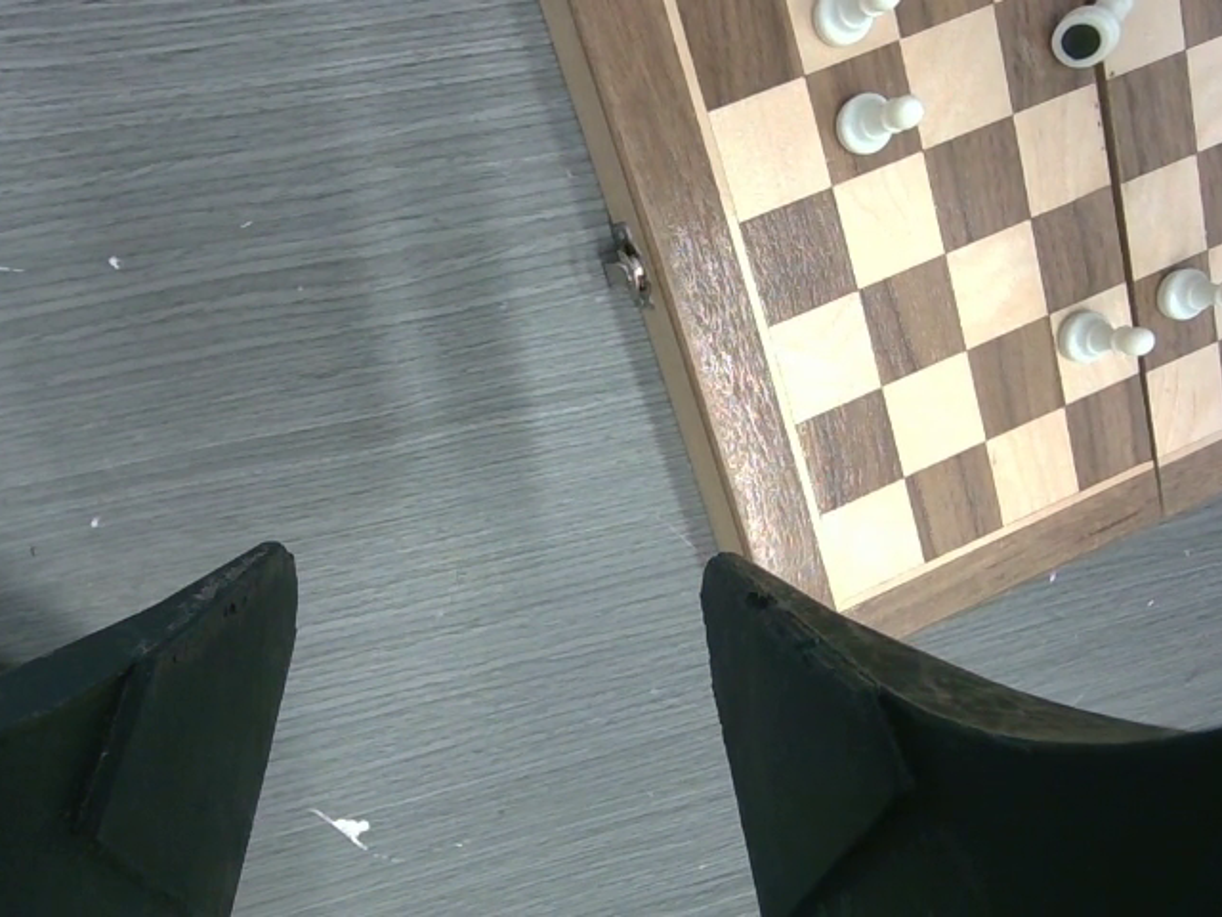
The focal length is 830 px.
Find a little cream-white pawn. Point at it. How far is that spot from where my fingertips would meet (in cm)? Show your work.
Where the fingertips would meet: pixel (495, 562), depth ≈ 14.9 cm
Little cream-white pawn: pixel (871, 115), depth ≈ 22.2 cm
Ahead = object depth - fingertip depth = 22.2 - 14.9 = 7.3 cm
Right of the fingertips ≈ 10.0 cm
Down from the fingertips ≈ -11.2 cm
Total distance = sqrt(ahead^2 + right^2 + down^2) = sqrt(7.3^2 + 10.0^2 + (-11.2)^2) = 16.7 cm
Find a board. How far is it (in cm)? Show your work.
Position in the image: (923, 457)
Edge pixels: (654, 340), (1125, 185)
Size in pixels = sqrt((1125 - 654)^2 + (340 - 185)^2) = 496 px
True size ≈ 15.3 cm
Distance from the camera = focal length * true size / size in pixels = 830 * 15.3 / 496 = 25.6 cm
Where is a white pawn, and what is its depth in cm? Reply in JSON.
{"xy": [1085, 339], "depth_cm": 25.3}
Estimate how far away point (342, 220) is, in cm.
23.1
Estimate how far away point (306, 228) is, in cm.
23.0
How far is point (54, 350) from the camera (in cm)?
22.3
